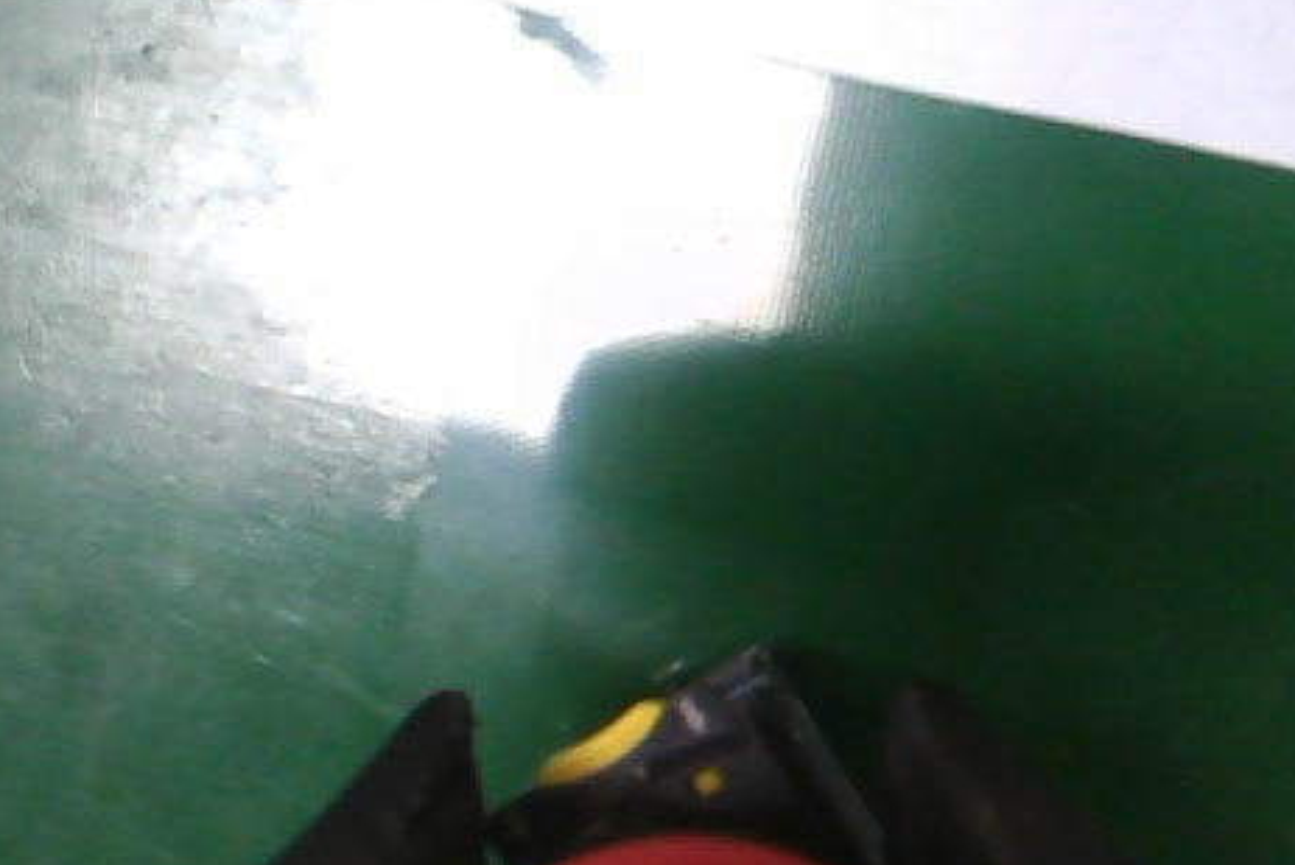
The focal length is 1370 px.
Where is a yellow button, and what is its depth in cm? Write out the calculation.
Location: (585, 760)
Opposite edges: (540, 786), (666, 708)
Apparent span = sqrt((666 - 540)**2 + (786 - 708)**2) = 148 px
Real span ~ 1.2 cm
Distance = focal length * real span / apparent span = 1370 * 1.2 / 148 = 11.1 cm
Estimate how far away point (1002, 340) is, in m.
0.157
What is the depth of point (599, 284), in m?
0.158
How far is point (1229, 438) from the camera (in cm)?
15.6
